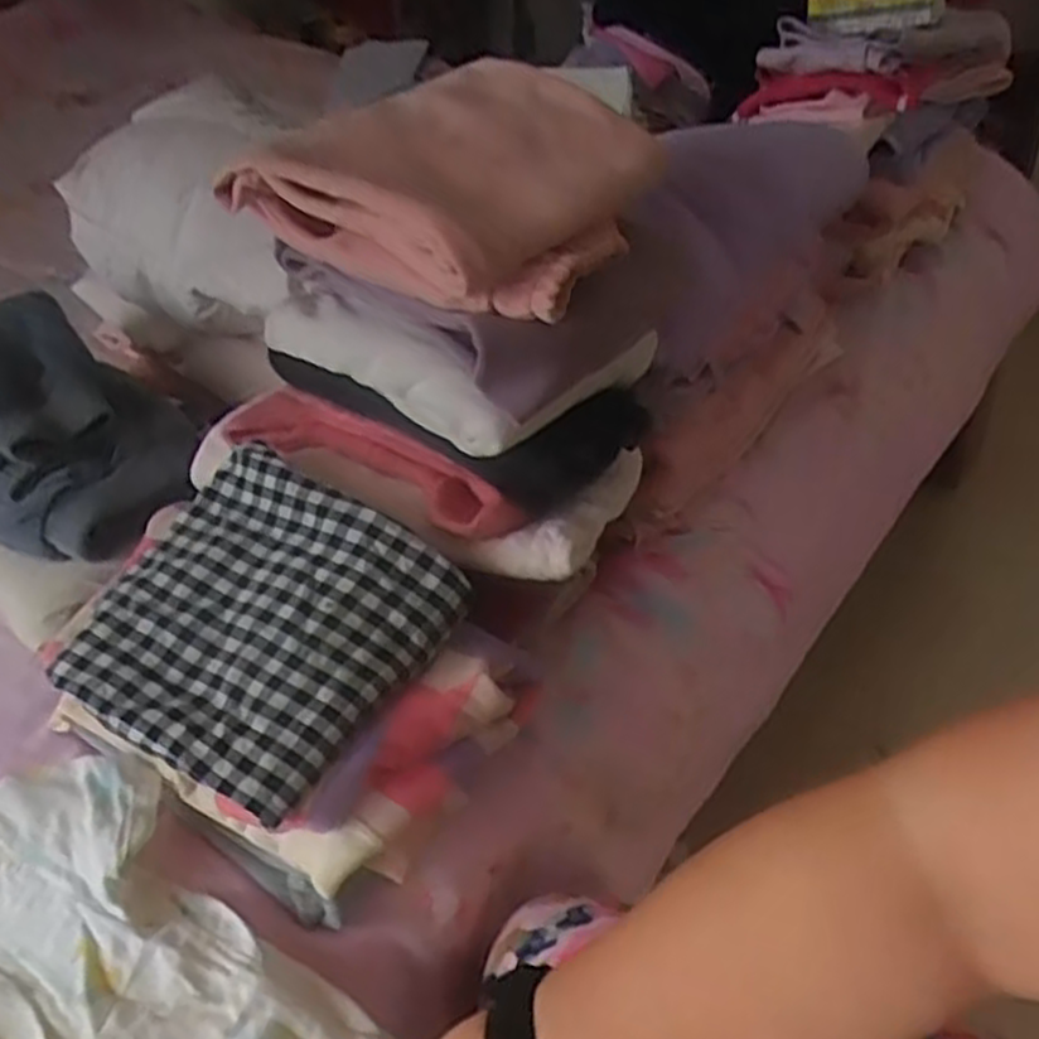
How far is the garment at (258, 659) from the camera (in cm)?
56.6
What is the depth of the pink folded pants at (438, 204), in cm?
57.6
